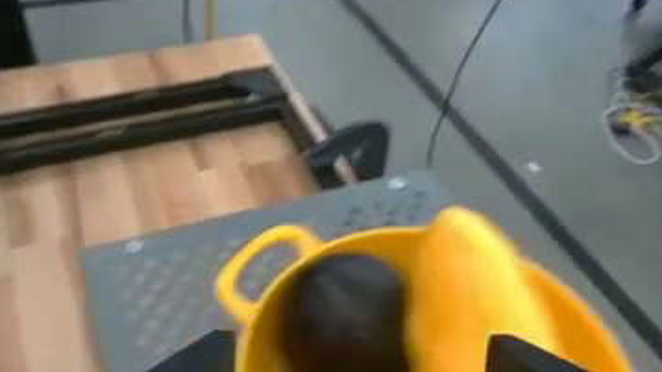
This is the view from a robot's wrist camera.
Query: From the camera's view, which side of the yellow-orange oblong fruit @ (461, 350) should I push, right or left, to slide it away from the dark near-black round fruit @ (346, 326)?
Result: left
Query: To drag the yellow-orange oblong fruit @ (461, 350) away from the centre of the photo, which way should it be pulled, right or left?
Result: right
